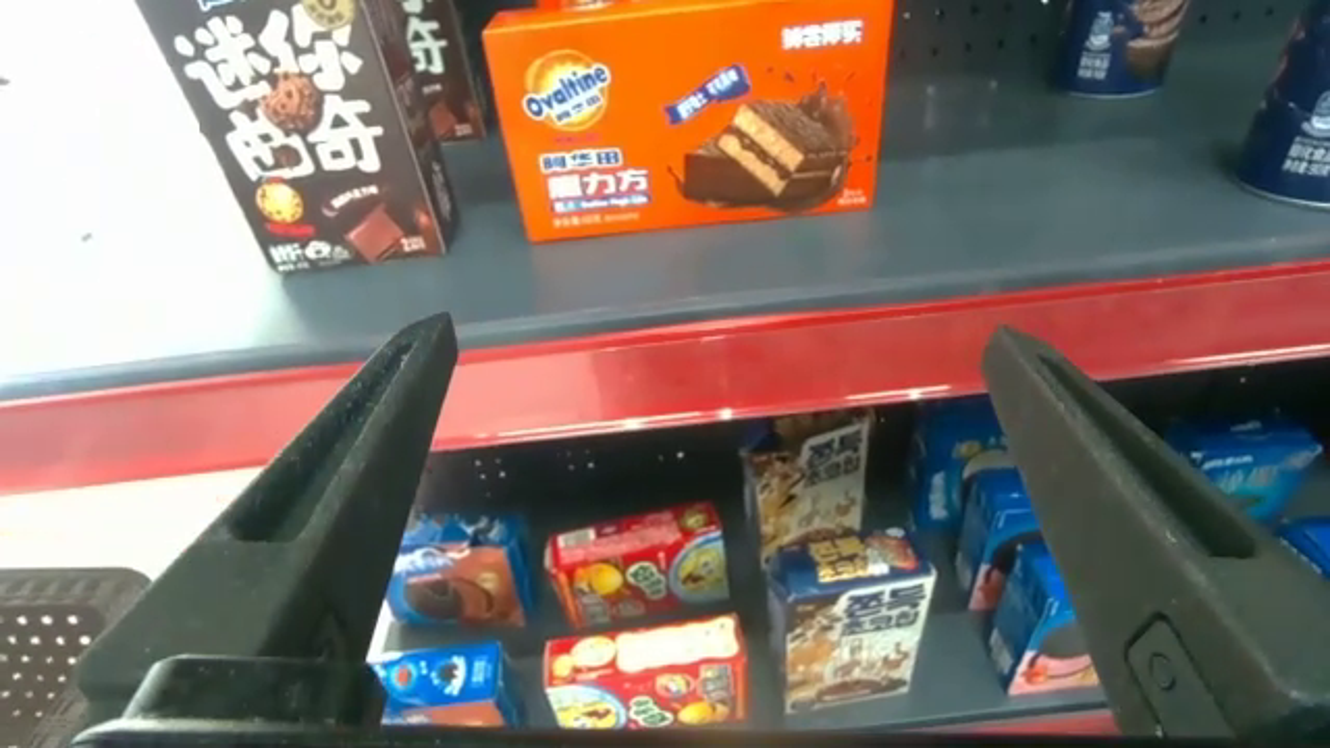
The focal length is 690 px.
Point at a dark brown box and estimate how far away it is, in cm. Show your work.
Location: (287, 65)
Opposite edges: (212, 147), (419, 93)
Apparent size = sqrt((419 - 212)^2 + (147 - 93)^2) = 214 px
Real size ≈ 9.6 cm
Depth = focal length * real size / apparent size = 690 * 9.6 / 214 = 31.0 cm
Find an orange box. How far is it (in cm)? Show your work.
Location: (690, 107)
Opposite edges: (502, 128), (883, 96)
Apparent size = sqrt((883 - 502)^2 + (128 - 96)^2) = 382 px
Real size ≈ 17.4 cm
Depth = focal length * real size / apparent size = 690 * 17.4 / 382 = 31.4 cm
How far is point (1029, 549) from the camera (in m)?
0.524
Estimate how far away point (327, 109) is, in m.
0.296
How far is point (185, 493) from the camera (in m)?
0.300
